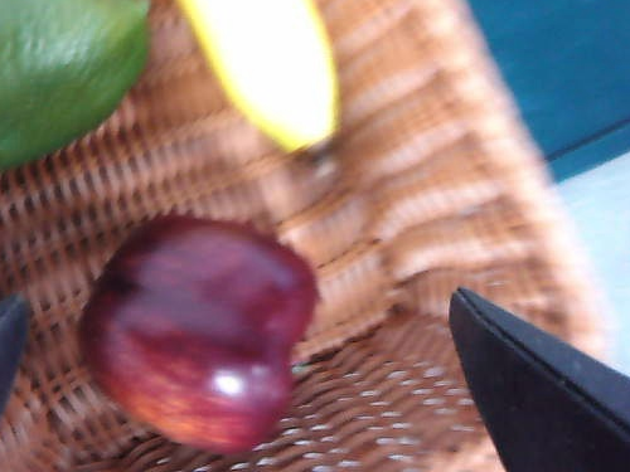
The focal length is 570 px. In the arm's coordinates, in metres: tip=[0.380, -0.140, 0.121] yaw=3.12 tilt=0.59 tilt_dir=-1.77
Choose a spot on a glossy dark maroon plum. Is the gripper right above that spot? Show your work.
Glossy dark maroon plum: pixel (199, 309)
Going straight down, the gripper lands at: (234, 307)
Error right in the picture: about -0.009 m
Error up in the picture: about 0.000 m
Picture right, in the arm's axes = (cos(yaw), sin(yaw)) = (cos(3.12), sin(3.12)) = (-1.000, 0.022)
Picture up, in the arm's axes = (-sin(yaw), cos(yaw)) = (-0.022, -1.000)
Move = error right * picture right + error up * picture up = -0.009 * (-1.000, 0.022) + 0.000 * (-0.022, -1.000) = (0.009, 0.000) m
Target = tip + move = (0.380, -0.140) + (0.009, 0.000) = (0.389, -0.140) m
Length of the move = sqrt(0.009^2 + 0.000^2) = 0.009 m
Lined up (within 0.02 m)? 0.009 < 0.02, so yes
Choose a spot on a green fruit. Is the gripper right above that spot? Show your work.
Green fruit: pixel (3, 62)
Going straight down, the gripper lands at: (234, 307)
Error right in the picture: about -0.062 m
Error up in the picture: about 0.064 m
Picture right, in the arm's axes = (cos(yaw), sin(yaw)) = (cos(3.12), sin(3.12)) = (-1.000, 0.022)
Picture up, in the arm's axes = (-sin(yaw), cos(yaw)) = (-0.022, -1.000)
Move = error right * picture right + error up * picture up = -0.062 * (-1.000, 0.022) + 0.064 * (-0.022, -1.000) = (0.061, -0.065) m
Target = tip + move = (0.380, -0.140) + (0.061, -0.065) = (0.441, -0.205) m
Length of the move = sqrt(0.061^2 + (-0.065)^2) = 0.089 m
Lined up (within 0.02 m)? 0.089 >= 0.02, so no
